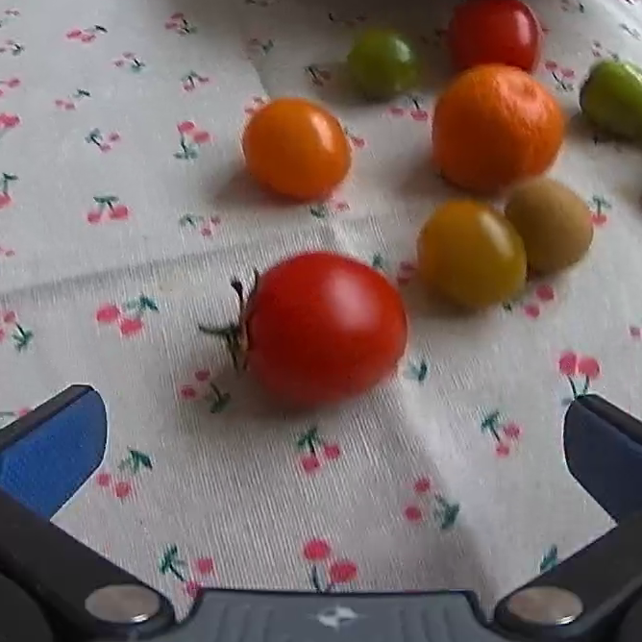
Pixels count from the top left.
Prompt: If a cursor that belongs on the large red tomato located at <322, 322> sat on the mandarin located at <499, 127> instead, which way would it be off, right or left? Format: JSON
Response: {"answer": "right"}

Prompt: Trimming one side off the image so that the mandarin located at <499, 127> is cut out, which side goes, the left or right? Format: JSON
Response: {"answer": "right"}

